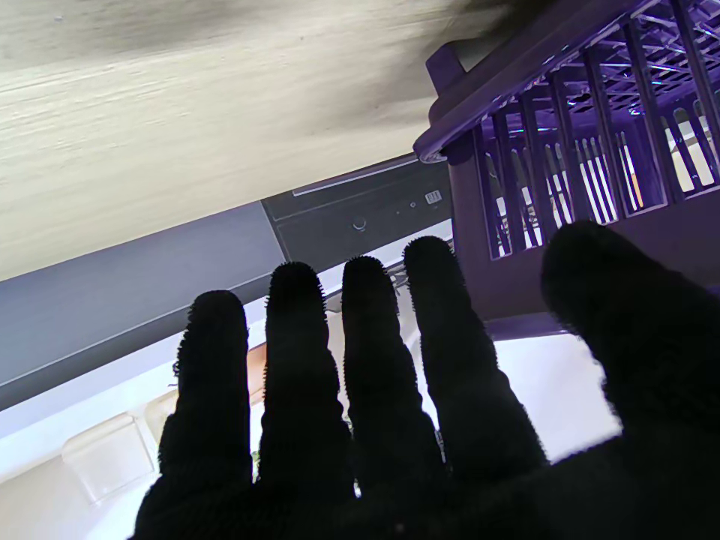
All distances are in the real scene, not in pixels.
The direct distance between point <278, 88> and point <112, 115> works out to 9 centimetres.
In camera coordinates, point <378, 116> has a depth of 37 centimetres.
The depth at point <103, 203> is 32 centimetres.
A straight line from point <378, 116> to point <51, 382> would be 46 centimetres long.
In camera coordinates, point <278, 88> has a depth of 26 centimetres.
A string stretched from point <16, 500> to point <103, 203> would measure 33 centimetres.
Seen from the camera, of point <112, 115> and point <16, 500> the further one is point <16, 500>.
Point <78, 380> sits 46 centimetres from the camera.
